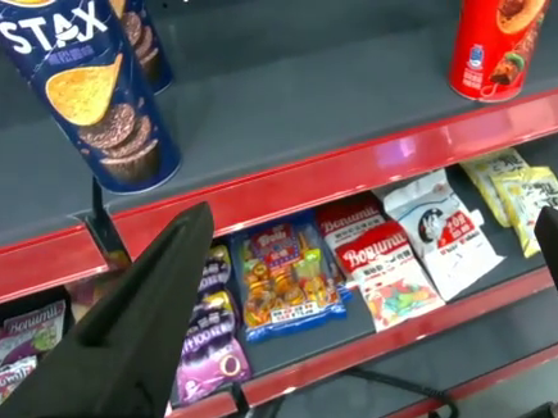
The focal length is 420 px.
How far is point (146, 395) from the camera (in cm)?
8.1
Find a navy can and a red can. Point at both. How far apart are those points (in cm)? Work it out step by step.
Navy can: pixel (62, 37), depth ≈ 22.7 cm
Red can: pixel (498, 30), depth ≈ 31.5 cm
Difference in the image plane ≈ 27.3 cm
Depth difference = 31.5 - 22.7 = 8.8 cm
Total distance = √(difference in the image plane² + depth difference²) = √(27.3² + 8.8²) = 28.7 cm
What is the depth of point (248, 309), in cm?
67.0
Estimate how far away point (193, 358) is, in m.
0.653
